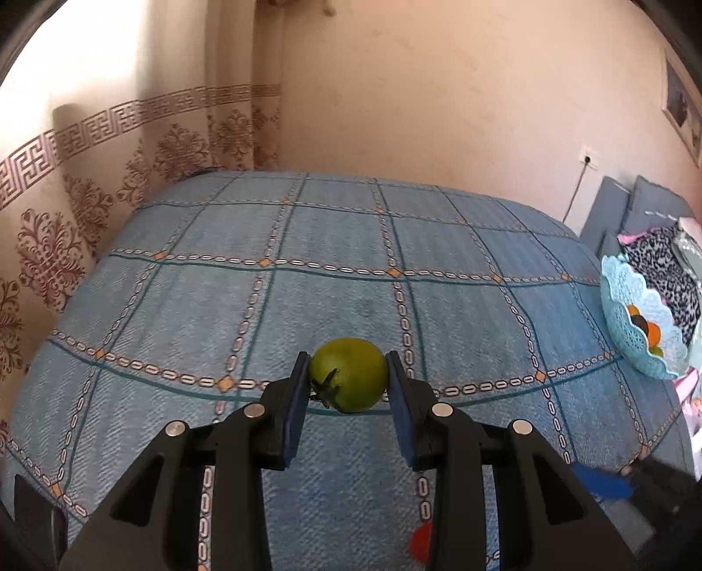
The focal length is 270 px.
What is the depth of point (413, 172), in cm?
104.9
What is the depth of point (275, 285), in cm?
23.1
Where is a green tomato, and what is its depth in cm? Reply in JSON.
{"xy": [347, 369], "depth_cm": 10.3}
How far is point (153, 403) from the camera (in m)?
0.136
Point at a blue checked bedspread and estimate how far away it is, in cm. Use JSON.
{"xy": [237, 272], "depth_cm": 23.7}
